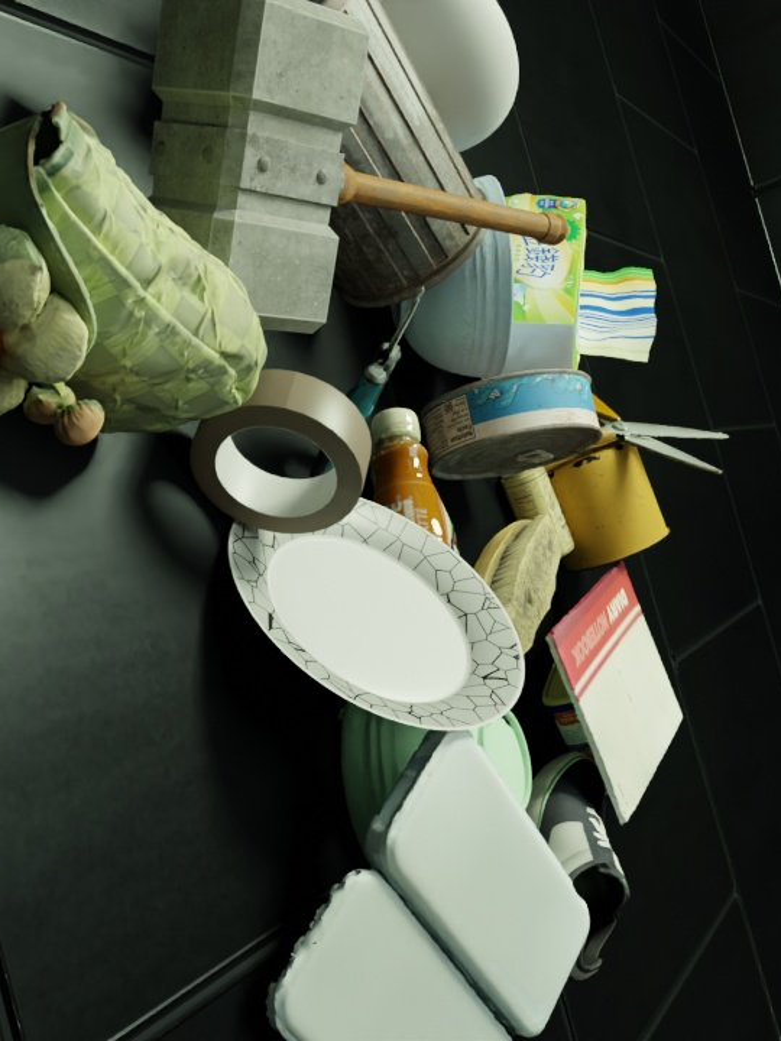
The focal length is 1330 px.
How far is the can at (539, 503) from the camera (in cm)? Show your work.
Edges: (530, 468), (563, 555)
Actual span across the view ≈ 7.8 cm
Span in pixels = √((563 − 530)² + (555 − 468)²) = 93 px
Distance from the camera = focal length × actual span ÷ span in pixels = 1330 × 7.8 ÷ 93 = 111.5 cm
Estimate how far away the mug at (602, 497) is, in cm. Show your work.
Edges: (583, 454), (623, 559)
Actual span across the view ≈ 10.0 cm
Span in pixels = √((623 − 583)² + (559 − 454)²) = 112 px
Distance from the camera = focal length × actual span ÷ span in pixels = 1330 × 10.0 ÷ 112 = 118.8 cm
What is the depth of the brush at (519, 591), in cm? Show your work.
Edges: (572, 538), (520, 649)
Actual span across the view ≈ 9.4 cm
Span in pixels = √((572 − 520)² + (649 − 538)²) = 123 px
Distance from the camera = focal length × actual span ÷ span in pixels = 1330 × 9.4 ÷ 123 = 101.6 cm
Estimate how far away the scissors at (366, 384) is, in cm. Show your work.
Edges: (419, 288), (327, 472)
Actual span across the view ≈ 12.4 cm
Span in pixels = √((419 − 327)² + (472 − 288)²) = 206 px
Distance from the camera = focal length × actual span ÷ span in pixels = 1330 × 12.4 ÷ 206 = 80.1 cm
